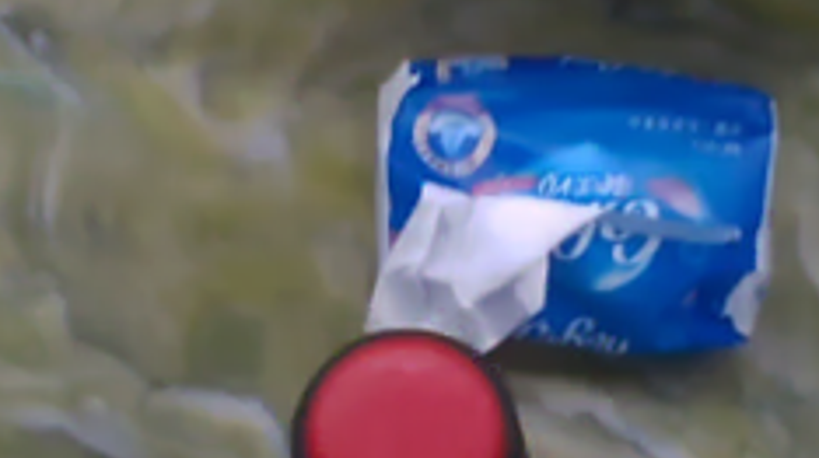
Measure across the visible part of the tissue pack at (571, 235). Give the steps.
Actual span ≈ 10.7 cm
Endpoints: (566, 345), (581, 62)
Span in pixels = √((581 − 566)² + (345 − 62)²) = 283 px
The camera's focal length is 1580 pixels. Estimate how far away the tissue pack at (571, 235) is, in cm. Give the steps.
Depth = focal length × actual span / span in pixels = 1580 × 10.7 / 283 = 59.7 cm
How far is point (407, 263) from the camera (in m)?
0.579
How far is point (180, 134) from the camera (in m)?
0.629
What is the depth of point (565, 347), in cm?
62.4
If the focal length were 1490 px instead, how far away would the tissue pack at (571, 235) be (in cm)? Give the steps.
Depth = focal length × actual span / span in pixels = 1490 × 10.7 / 283 = 56.3 cm
